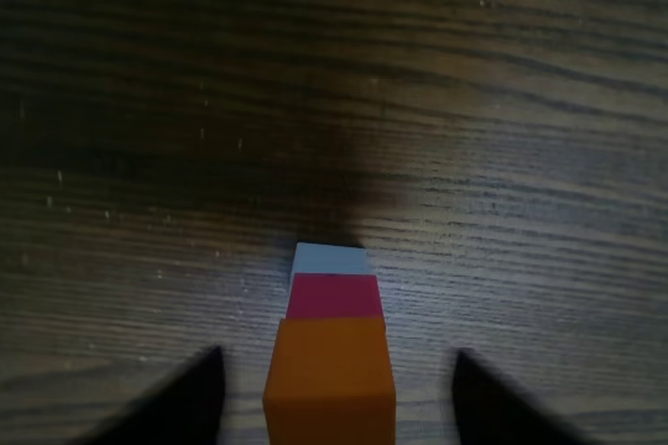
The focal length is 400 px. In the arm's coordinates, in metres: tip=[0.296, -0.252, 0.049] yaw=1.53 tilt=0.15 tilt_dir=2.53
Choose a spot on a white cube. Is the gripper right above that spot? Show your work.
White cube: at (330, 258)
Where the gripper would land: (333, 371)
Offset right in the picture ≈ 0.000 m
Offset up in the picture ≈ 0.008 m
Picture right, in the arm's axes = (cos(yaw), sin(yaw)) = (cos(1.53), sin(1.53)) = (0.041, 0.999)
Picture up, in the arm's axes = (-sin(yaw), cos(yaw)) = (-0.999, 0.041)
Move = offset right × picture right + offset up × picture up = 0.000 × (0.041, 0.999) + 0.008 × (-0.999, 0.041) = (-0.008, 0.000) m
New position = tip + move = (0.296, -0.252) + (-0.008, 0.000) = (0.288, -0.252) m
Distance to move = √((-0.008)² + 0.000²) = 0.008 m
Lined up (within 0.02 m)? 0.008 < 0.02, so yes
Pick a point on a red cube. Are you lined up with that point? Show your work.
Red cube: at (335, 297)
Where the gripper would land: (333, 371)
Offset right in the picture ≈ 0.001 m
Offset up in the picture ≈ 0.012 m
Picture right, in the arm's axes = (cos(yaw), sin(yaw)) = (cos(1.53), sin(1.53)) = (0.041, 0.999)
Picture up, in the arm's axes = (-sin(yaw), cos(yaw)) = (-0.999, 0.041)
Move = offset right × picture right + offset up × picture up = 0.001 × (0.041, 0.999) + 0.012 × (-0.999, 0.041) = (-0.012, 0.001) m
New position = tip + move = (0.296, -0.252) + (-0.012, 0.001) = (0.284, -0.251) m
Distance to move = √((-0.012)² + 0.001²) = 0.012 m
Lined up (within 0.02 m)? 0.012 < 0.02, so yes
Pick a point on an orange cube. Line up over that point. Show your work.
Orange cube: at (330, 378)
Where the gripper would land: (333, 371)
Offset right in the picture ≈ -0.001 m
Offset up in the picture ≈ 0.011 m
Picture right, in the arm's axes = (cos(yaw), sin(yaw)) = (cos(1.53), sin(1.53)) = (0.041, 0.999)
Picture up, in the arm's axes = (-sin(yaw), cos(yaw)) = (-0.999, 0.041)
Move = offset right × picture right + offset up × picture up = -0.001 × (0.041, 0.999) + 0.011 × (-0.999, 0.041) = (-0.011, -0.001) m
New position = tip + move = (0.296, -0.252) + (-0.011, -0.001) = (0.285, -0.253) m
Distance to move = √((-0.011)² + (-0.001)²) = 0.011 m
Lined up to begin with (within 0.02 m)? 0.011 < 0.02, so yes
